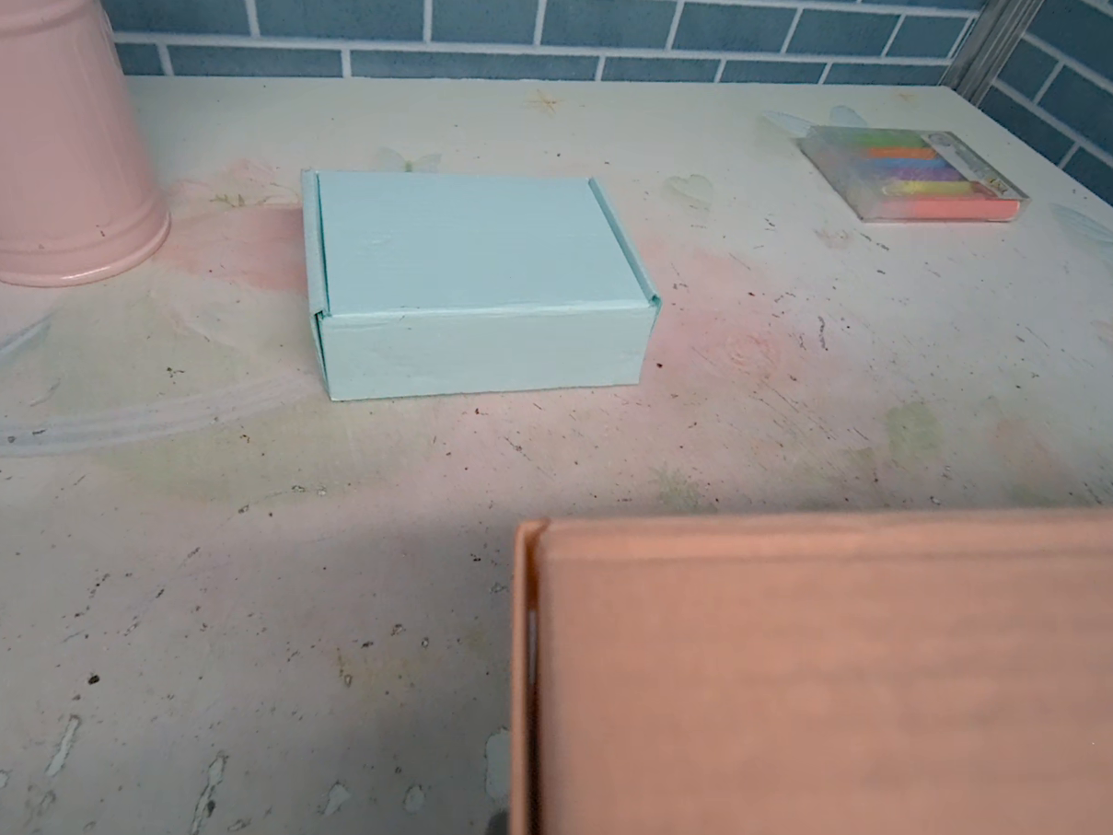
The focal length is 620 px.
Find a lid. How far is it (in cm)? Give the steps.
Pixel: (430, 242)
Endpoints: (321, 243), (617, 236)
Size in the image = √((617 - 321)² + (243 - 236)²) = 296 px
True size ≈ 14.2 cm
Distance from the camera = focal length × true size / size in the image = 620 × 14.2 / 296 = 29.7 cm
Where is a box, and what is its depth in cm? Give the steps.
Pixel: (479, 281)
Endpoints: (309, 286), (644, 272)
Size in the image = √((644 - 309)² + (286 - 272)²) = 335 px
True size ≈ 15.3 cm
Distance from the camera = focal length × true size / size in the image = 620 × 15.3 / 335 = 28.3 cm
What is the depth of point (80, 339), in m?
0.279
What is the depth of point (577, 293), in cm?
28.0
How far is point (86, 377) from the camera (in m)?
0.267
